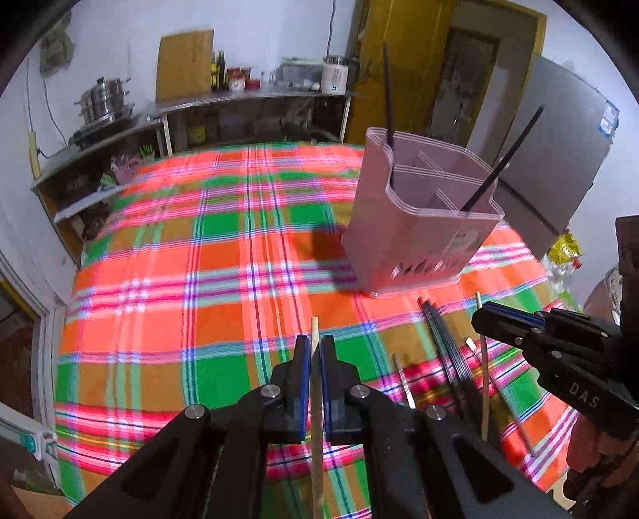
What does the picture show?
A black gripper reaches over a table with a bright plaid cloth, where chopsticks lie near a pink plastic holder in a kitchen.
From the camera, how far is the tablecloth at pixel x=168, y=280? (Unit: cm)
22.4
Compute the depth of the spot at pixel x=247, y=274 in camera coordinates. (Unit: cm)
24.3
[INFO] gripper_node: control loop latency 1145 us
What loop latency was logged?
The logged control loop latency was 1145 us.
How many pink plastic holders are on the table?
Just one
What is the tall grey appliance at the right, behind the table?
Refrigerator
